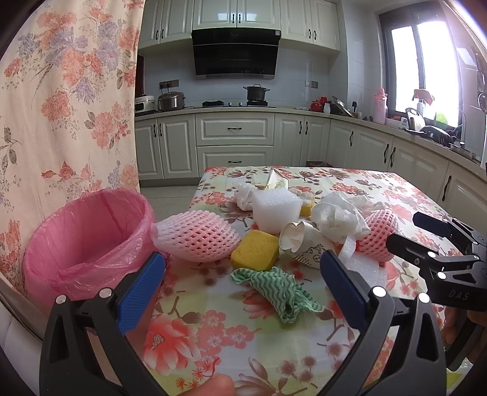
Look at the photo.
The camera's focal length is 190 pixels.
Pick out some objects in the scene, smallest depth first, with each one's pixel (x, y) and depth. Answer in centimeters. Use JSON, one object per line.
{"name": "green striped cloth", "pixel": [288, 297], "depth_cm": 17.7}
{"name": "white foam block", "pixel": [369, 269], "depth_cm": 18.9}
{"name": "pink foam fruit net", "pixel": [201, 236], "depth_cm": 21.6}
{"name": "pink foam fruit net", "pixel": [382, 223], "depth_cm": 21.8}
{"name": "crumpled white tissue", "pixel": [335, 217], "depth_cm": 22.5}
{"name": "yellow sponge", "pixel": [258, 250], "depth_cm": 23.8}
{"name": "white foam block", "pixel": [273, 209], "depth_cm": 27.9}
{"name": "yellow sponge", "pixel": [306, 207], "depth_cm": 34.4}
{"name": "crumpled white tissue", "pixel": [243, 198], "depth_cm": 35.6}
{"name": "pink thermos bottle", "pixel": [380, 98], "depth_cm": 124.3}
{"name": "black range hood", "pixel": [230, 52], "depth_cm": 153.7}
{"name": "silver rice cooker", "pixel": [172, 100], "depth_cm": 159.1}
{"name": "silver rice cooker", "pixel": [145, 105], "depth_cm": 163.1}
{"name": "black cooking pot", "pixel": [255, 92], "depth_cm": 169.0}

